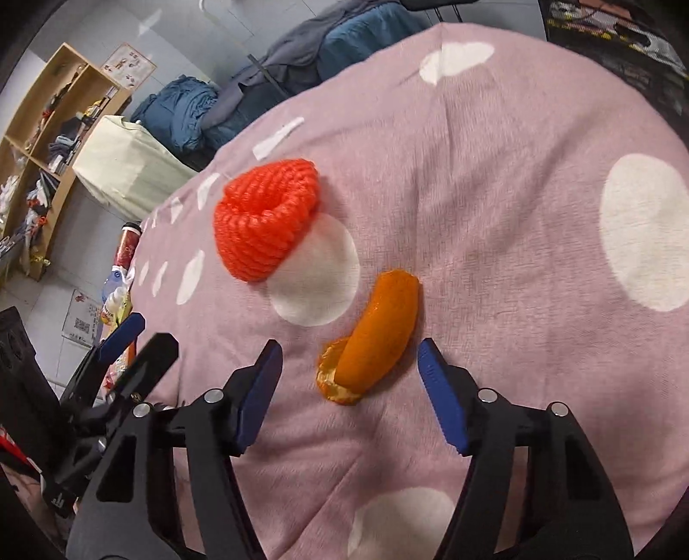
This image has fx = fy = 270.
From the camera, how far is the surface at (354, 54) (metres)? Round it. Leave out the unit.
0.56
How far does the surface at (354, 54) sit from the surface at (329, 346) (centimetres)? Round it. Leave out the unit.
80
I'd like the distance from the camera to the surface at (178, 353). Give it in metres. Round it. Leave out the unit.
0.12
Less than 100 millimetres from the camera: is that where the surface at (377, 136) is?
No
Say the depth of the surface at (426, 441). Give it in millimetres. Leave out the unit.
117
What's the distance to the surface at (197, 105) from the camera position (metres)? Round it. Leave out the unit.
1.28
